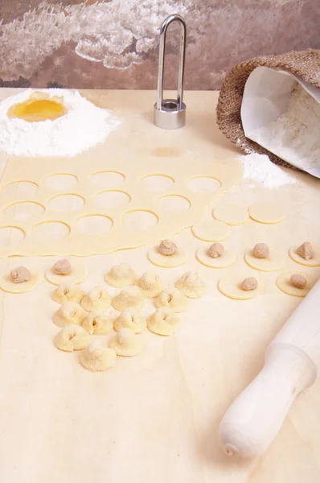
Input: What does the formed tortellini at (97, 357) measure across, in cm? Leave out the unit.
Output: 3.7
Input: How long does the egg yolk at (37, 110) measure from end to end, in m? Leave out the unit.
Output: 0.084
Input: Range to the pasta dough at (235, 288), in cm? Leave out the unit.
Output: 103.7
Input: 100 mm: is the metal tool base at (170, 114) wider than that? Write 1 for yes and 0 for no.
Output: 0
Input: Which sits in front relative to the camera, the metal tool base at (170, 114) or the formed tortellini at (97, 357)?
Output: formed tortellini
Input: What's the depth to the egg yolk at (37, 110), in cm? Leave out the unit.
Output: 136.6
